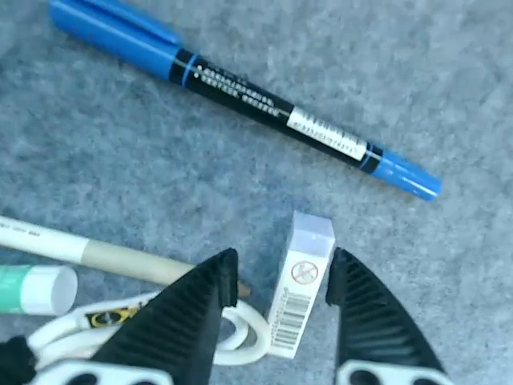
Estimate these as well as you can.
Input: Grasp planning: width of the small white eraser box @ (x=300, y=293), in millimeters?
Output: roughly 16 mm
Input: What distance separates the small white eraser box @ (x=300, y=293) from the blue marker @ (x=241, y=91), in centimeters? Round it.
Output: roughly 8 cm
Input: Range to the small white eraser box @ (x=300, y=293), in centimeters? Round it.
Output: roughly 14 cm
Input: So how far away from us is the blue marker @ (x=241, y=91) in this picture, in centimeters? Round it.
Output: roughly 12 cm
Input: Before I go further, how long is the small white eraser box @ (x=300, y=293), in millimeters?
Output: roughly 62 mm
